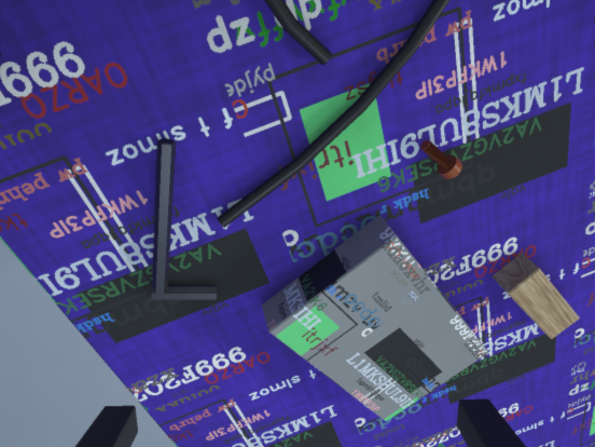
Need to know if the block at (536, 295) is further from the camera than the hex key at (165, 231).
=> yes
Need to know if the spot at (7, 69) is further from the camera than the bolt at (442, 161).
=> no
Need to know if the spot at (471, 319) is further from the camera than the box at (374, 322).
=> yes
